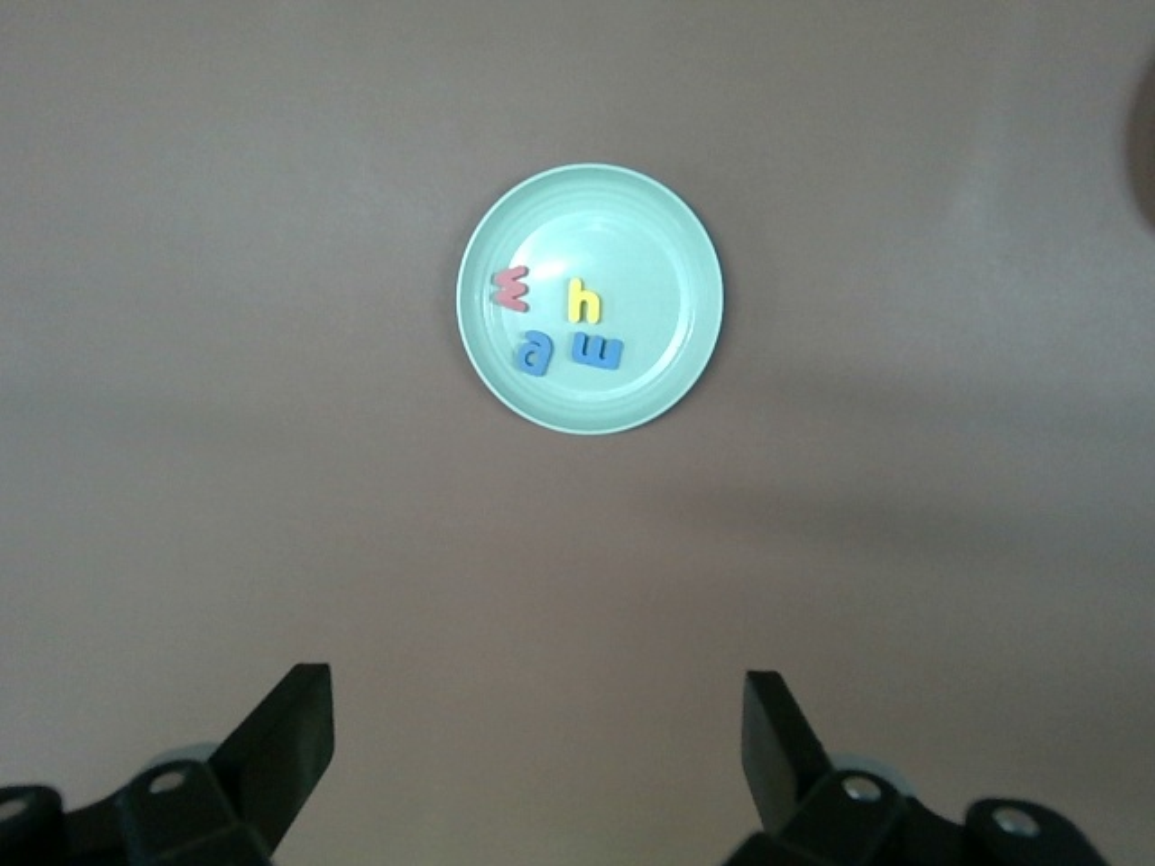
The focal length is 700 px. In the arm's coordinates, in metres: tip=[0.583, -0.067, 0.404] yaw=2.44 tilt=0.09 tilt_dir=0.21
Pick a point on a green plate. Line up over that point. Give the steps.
Green plate: at (672, 271)
Spot straight below the gripper: (600, 435)
Gap right in the picture ≈ 0.058 m
Gap up in the picture ≈ 0.127 m
Picture right, in the arm's axes = (cos(yaw), sin(yaw)) = (cos(2.44), sin(2.44)) = (-0.764, 0.645)
Picture up, in the arm's axes = (-sin(yaw), cos(yaw)) = (-0.645, -0.764)
Move = gap right · picture right + gap up · picture up = 0.058 · (-0.764, 0.645) + 0.127 · (-0.645, -0.764) = (-0.126, -0.060) m
Goal = tip + move = (0.583, -0.067) + (-0.126, -0.060) = (0.457, -0.127) m
Distance to move = √((-0.126)² + (-0.060)²) = 0.140 m
Lined up before the move (within 0.02 m)? 0.140 ≥ 0.02, so no
